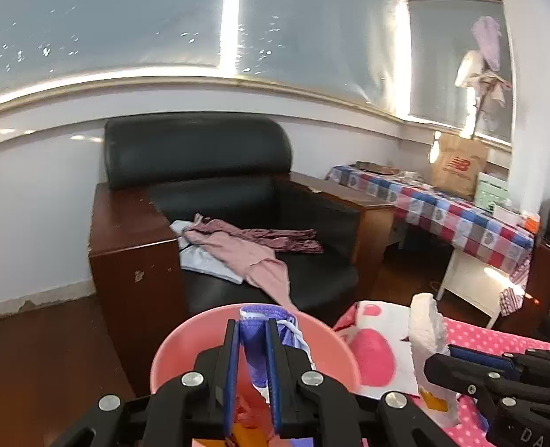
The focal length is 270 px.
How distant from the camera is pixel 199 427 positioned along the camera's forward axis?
0.058 m

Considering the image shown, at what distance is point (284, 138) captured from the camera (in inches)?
48.01

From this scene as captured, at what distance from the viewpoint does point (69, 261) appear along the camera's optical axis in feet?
3.238

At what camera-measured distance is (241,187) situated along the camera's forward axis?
1.074 meters

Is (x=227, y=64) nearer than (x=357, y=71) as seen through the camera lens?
Yes

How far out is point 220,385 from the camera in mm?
72

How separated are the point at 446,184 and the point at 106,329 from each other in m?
1.964

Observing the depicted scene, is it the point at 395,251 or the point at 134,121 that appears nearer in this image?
the point at 134,121

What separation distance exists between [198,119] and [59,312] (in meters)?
1.085

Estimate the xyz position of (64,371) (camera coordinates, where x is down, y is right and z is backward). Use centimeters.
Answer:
(50.6, -75.6, -64.5)

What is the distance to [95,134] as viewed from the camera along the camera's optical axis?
90.2cm

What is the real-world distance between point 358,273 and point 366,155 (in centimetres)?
132.0

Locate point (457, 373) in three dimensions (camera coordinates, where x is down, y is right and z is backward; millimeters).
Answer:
(75, 102, -106)

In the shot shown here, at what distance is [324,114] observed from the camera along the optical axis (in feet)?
4.952

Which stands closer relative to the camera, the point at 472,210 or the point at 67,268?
the point at 67,268

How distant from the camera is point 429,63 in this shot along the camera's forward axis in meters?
1.659

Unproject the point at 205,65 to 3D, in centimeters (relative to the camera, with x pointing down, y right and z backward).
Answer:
(-73.2, -29.6, -105.9)

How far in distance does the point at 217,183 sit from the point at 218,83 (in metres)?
0.473

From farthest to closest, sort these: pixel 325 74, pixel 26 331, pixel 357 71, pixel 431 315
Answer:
1. pixel 357 71
2. pixel 325 74
3. pixel 26 331
4. pixel 431 315

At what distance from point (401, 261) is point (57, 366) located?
78.00 inches

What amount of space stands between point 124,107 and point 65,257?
2.359ft

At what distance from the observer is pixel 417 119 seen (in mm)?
1908

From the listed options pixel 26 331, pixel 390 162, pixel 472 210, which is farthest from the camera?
pixel 390 162
